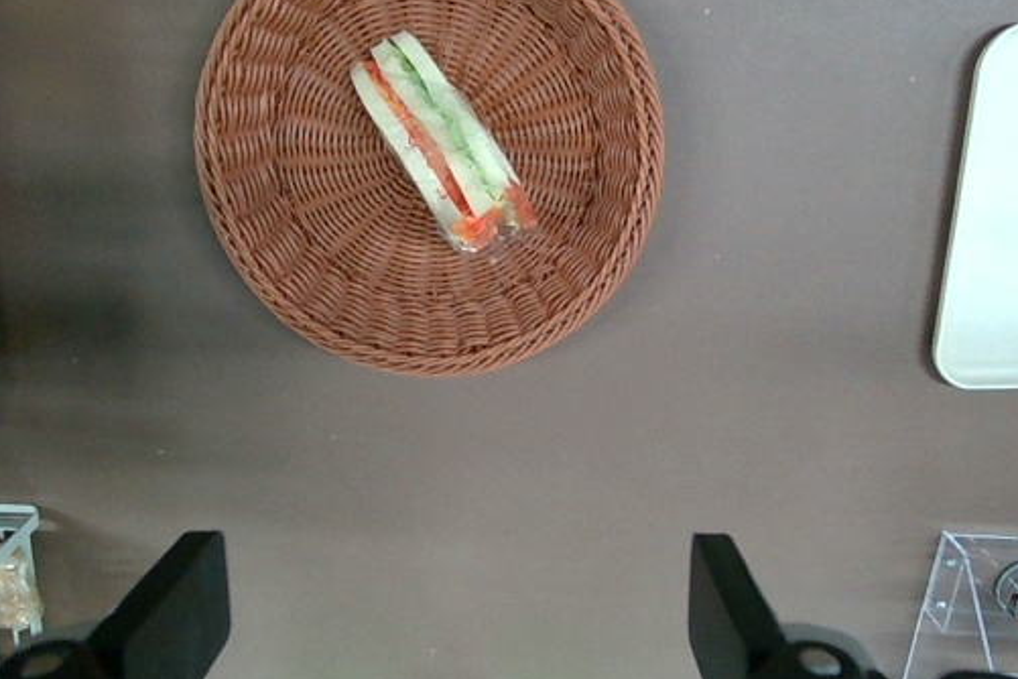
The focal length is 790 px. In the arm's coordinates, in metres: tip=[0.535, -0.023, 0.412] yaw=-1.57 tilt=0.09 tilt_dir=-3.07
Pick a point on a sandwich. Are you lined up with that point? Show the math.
Sandwich: pixel (441, 145)
Where the gripper would land: (496, 240)
Gap right in the image ~ -0.030 m
Gap up in the image ~ 0.059 m
Image right, in the arm's axes = (cos(yaw), sin(yaw)) = (cos(-1.57), sin(-1.57)) = (0.001, -1.000)
Image up, in the arm's axes = (-sin(yaw), cos(yaw)) = (1.000, 0.001)
Move = gap right * image right + gap up * image up = -0.030 * (0.001, -1.000) + 0.059 * (1.000, 0.001) = (0.059, 0.030) m
New position = tip + move = (0.535, -0.023) + (0.059, 0.030) = (0.594, 0.007) m
Distance to move = sqrt(0.059**2 + 0.030**2) = 0.066 m
Lined up (within 0.02 m)? 0.066 >= 0.02, so no
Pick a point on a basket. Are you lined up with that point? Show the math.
Basket: pixel (293, 263)
Where the gripper would land: (496, 240)
Gap right in the image ~ -0.140 m
Gap up in the image ~ -0.025 m
Image right, in the arm's axes = (cos(yaw), sin(yaw)) = (cos(-1.57), sin(-1.57)) = (0.001, -1.000)
Image up, in the arm's axes = (-sin(yaw), cos(yaw)) = (1.000, 0.001)
Move = gap right * image right + gap up * image up = -0.140 * (0.001, -1.000) + (-0.025) * (1.000, 0.001) = (-0.025, 0.140) m
New position = tip + move = (0.535, -0.023) + (-0.025, 0.140) = (0.510, 0.117) m
Distance to move = sqrt((-0.025)**2 + 0.140**2) = 0.142 m
Lined up (within 0.02 m)? 0.142 >= 0.02, so no
